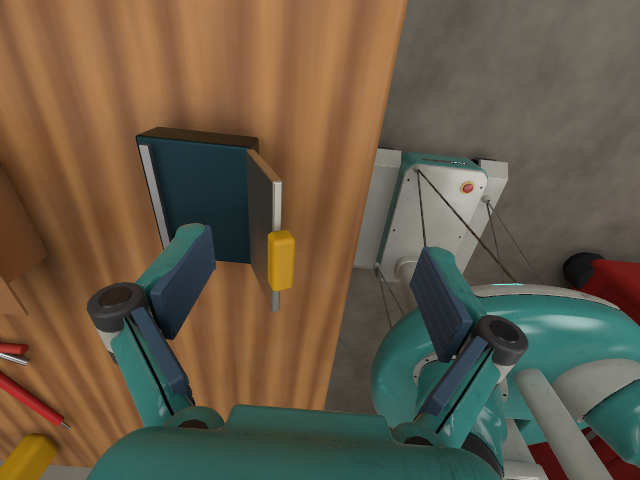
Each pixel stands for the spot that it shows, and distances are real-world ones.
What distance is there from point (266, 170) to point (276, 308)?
124 mm

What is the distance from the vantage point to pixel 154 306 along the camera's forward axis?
9.4 centimetres

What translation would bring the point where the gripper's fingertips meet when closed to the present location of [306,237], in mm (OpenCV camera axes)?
(-15, -11, 211)

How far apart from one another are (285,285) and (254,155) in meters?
0.109

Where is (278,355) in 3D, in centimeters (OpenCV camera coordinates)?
(-7.0, 19.4, 47.7)

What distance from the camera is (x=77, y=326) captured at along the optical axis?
17.81 inches

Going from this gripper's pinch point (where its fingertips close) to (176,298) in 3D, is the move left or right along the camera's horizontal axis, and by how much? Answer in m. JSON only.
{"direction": "left", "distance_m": 0.049}

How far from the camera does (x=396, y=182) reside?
1.045 meters

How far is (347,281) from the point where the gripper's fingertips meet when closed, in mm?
257

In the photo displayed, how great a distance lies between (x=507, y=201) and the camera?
1.245 meters

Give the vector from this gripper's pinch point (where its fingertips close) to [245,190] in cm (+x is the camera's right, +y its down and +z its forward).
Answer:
(-6.8, -5.4, 13.2)

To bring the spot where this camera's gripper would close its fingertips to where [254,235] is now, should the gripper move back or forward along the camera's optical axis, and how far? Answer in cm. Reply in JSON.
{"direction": "forward", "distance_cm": 13.3}

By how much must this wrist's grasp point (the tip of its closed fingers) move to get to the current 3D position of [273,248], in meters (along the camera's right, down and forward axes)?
(-0.031, -0.001, 0.067)

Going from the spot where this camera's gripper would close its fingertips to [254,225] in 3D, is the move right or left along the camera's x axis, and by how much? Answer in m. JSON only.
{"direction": "left", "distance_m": 0.059}

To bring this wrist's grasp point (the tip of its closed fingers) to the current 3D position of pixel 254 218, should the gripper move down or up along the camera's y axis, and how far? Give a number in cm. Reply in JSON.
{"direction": "up", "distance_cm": 2.7}

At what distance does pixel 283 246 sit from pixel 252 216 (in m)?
0.074

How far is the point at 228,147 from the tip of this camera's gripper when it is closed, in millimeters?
161

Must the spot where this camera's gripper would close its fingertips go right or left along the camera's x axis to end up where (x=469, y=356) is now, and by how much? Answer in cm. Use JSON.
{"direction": "right", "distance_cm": 4.6}

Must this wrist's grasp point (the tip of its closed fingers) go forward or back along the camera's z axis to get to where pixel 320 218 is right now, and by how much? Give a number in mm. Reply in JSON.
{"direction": "forward", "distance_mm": 196}

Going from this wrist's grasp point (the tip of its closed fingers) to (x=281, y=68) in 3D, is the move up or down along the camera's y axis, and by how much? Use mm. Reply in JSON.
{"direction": "up", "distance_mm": 160}
